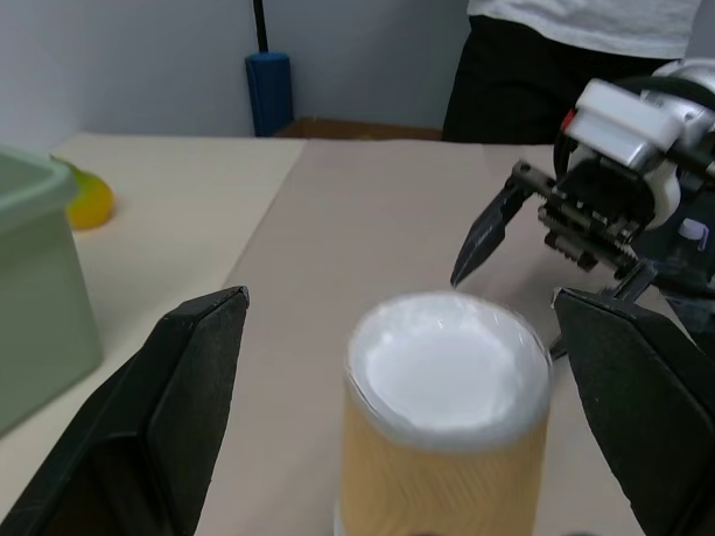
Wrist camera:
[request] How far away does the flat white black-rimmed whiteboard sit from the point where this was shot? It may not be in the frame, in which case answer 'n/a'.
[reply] n/a
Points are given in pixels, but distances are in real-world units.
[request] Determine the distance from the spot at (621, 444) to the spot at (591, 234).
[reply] About 208 mm.
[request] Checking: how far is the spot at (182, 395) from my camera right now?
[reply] About 67 mm.
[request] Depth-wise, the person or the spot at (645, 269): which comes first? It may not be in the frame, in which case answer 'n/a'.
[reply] The spot at (645, 269).
